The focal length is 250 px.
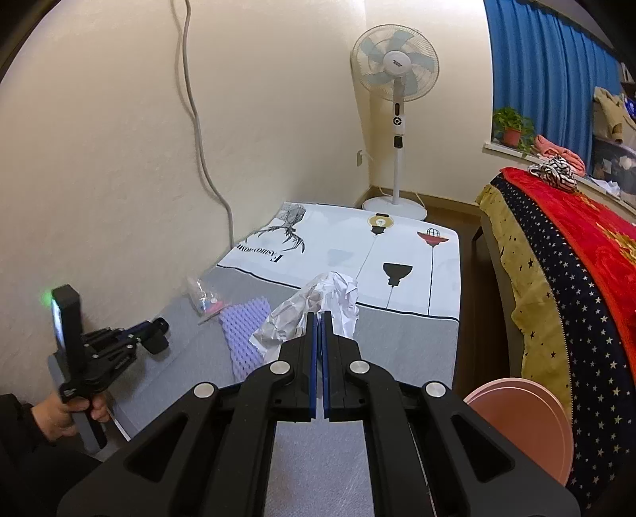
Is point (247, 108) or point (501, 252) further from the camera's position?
point (501, 252)

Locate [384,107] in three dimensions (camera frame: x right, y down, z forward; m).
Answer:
(0.409, -0.953, 1.255)

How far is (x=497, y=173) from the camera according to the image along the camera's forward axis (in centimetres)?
116.8

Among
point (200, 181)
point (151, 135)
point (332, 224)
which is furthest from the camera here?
point (332, 224)

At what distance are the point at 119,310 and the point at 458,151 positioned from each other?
66.21 inches

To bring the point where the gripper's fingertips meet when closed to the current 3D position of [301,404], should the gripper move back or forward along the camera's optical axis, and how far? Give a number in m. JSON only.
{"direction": "back", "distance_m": 0.061}

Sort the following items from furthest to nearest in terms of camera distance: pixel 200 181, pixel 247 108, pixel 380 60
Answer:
pixel 380 60 → pixel 247 108 → pixel 200 181

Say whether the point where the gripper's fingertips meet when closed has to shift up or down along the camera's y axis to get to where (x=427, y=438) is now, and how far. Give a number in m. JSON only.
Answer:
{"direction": "down", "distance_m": 0.017}

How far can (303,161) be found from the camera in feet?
2.44

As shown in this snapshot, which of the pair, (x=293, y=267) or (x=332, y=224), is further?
(x=332, y=224)

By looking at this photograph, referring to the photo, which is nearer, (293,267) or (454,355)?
(454,355)

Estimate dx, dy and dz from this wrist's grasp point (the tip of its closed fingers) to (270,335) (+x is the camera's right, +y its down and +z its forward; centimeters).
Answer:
(-3.5, 1.6, 3.7)

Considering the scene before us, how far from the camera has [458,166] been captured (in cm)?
126.6

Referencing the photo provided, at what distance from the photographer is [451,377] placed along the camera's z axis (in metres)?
0.25

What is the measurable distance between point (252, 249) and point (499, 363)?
847 millimetres

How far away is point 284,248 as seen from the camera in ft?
1.73

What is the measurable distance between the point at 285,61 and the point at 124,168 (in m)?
0.53

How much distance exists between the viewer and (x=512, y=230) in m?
0.59

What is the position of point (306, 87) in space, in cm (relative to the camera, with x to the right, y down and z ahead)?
(-3.8, -56.3, 64.5)

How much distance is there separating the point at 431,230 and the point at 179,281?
568 mm

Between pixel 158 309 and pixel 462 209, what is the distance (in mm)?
1679

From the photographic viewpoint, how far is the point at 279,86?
1.742ft

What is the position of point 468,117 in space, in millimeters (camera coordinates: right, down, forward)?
(896, -858, 1060)

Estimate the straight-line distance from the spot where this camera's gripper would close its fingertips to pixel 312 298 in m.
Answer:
0.03

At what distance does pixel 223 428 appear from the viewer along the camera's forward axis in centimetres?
6.4

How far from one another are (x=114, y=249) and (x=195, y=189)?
0.19 m

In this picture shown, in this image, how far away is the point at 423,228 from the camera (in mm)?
552
